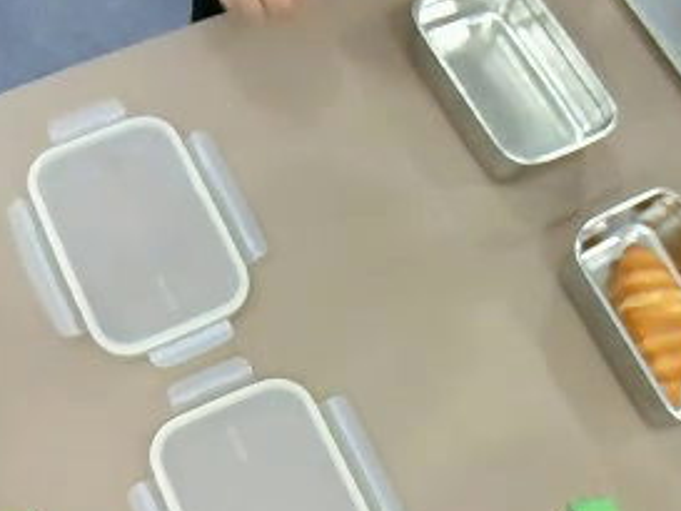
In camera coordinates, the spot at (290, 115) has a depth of 76.0 centimeters.
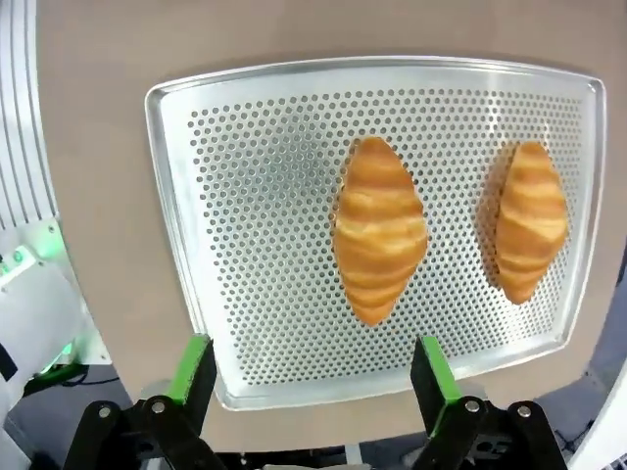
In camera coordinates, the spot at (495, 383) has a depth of 36.4 centimeters.
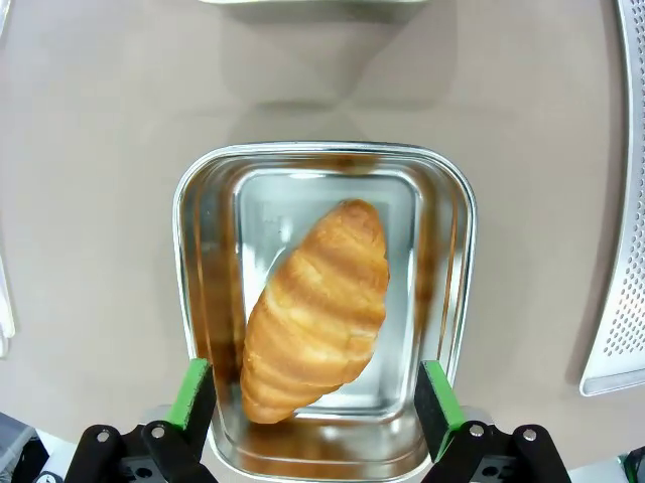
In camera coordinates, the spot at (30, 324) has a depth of 24.6 centimeters.
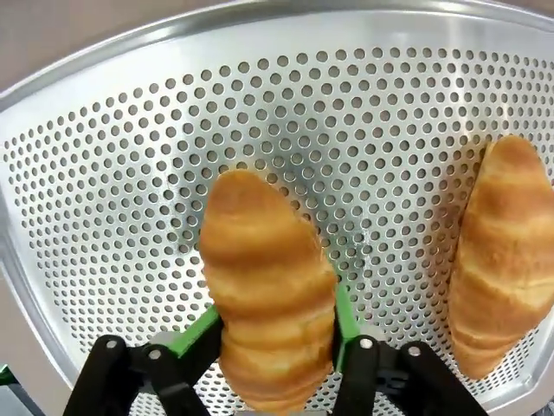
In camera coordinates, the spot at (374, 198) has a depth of 14.0 centimeters.
